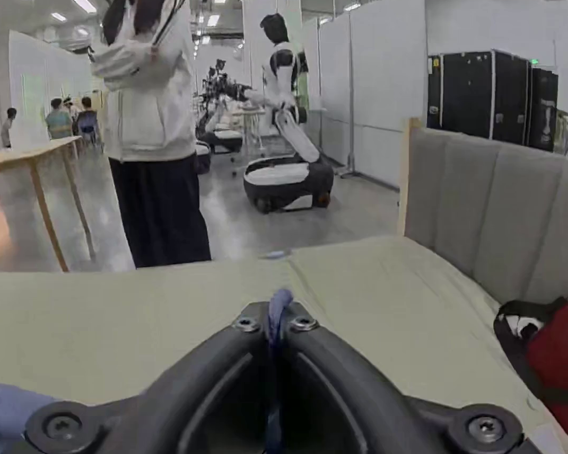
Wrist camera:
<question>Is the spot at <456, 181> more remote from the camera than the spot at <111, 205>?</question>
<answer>no</answer>
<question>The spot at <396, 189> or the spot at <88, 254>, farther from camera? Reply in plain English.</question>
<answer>the spot at <396, 189></answer>
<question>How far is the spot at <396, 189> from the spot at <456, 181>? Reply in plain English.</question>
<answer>Roughly 2.11 meters.</answer>
